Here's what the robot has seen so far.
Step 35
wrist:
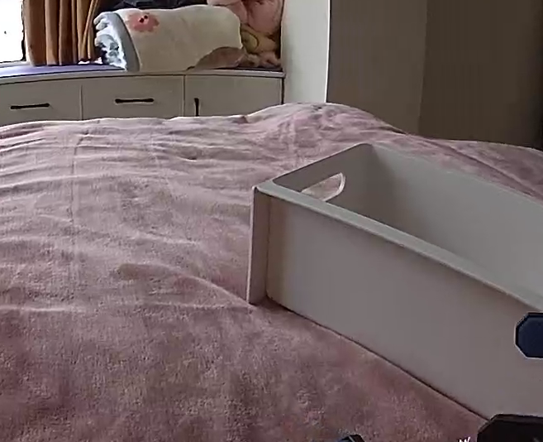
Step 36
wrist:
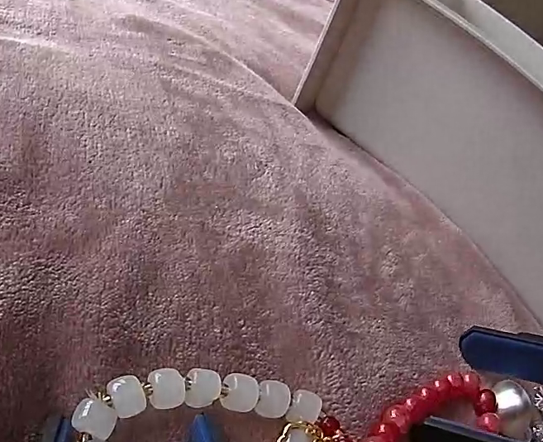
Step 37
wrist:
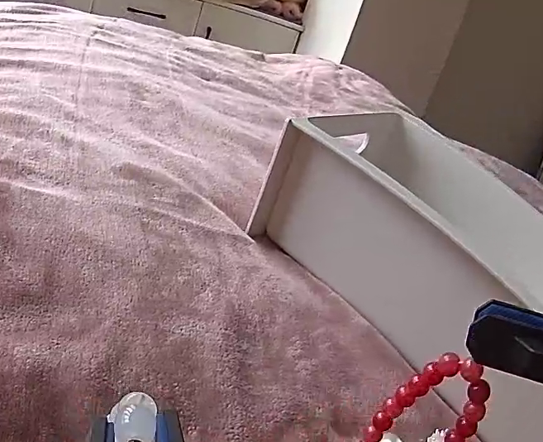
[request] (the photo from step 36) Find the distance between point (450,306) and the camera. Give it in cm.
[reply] 20.7
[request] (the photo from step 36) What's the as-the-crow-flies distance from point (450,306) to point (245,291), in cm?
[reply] 10.2
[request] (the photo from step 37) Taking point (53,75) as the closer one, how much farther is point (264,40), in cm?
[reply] 128.6
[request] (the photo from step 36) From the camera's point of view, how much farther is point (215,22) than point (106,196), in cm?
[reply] 16.7
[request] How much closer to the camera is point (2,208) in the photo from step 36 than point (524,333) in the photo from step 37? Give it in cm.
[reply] 3.7
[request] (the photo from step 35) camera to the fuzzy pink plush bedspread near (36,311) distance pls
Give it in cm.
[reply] 32.0
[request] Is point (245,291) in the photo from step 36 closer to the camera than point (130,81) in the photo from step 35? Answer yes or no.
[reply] Yes
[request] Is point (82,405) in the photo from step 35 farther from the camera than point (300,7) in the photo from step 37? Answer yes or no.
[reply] No
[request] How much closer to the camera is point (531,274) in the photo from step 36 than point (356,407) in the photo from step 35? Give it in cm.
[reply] 4.9
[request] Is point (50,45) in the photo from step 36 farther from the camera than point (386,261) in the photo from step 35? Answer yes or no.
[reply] No
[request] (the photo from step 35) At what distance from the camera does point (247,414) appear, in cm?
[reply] 27.3
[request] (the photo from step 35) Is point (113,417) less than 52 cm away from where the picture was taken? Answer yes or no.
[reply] Yes
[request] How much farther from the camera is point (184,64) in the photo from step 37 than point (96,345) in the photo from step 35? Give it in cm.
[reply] 36.8
